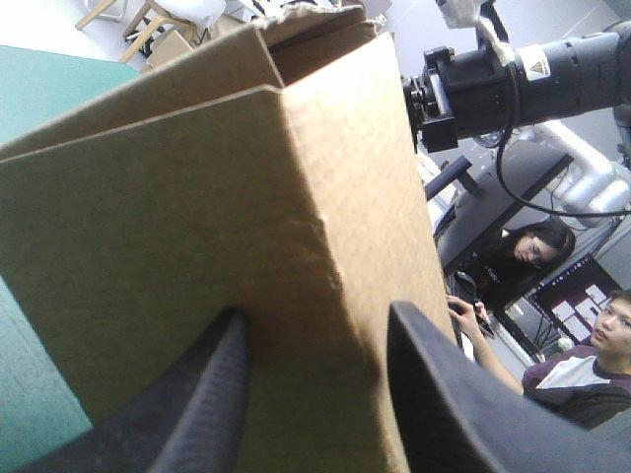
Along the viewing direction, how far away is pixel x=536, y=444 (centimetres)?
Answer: About 6.2 cm.
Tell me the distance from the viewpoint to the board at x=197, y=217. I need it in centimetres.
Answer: About 10.7 cm.
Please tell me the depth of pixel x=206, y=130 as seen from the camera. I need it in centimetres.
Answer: About 9.7 cm.
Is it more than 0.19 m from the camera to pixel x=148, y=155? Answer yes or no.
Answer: No.
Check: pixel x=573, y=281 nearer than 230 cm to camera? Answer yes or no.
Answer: No.
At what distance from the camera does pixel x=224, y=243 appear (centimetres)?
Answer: About 10.8 cm.
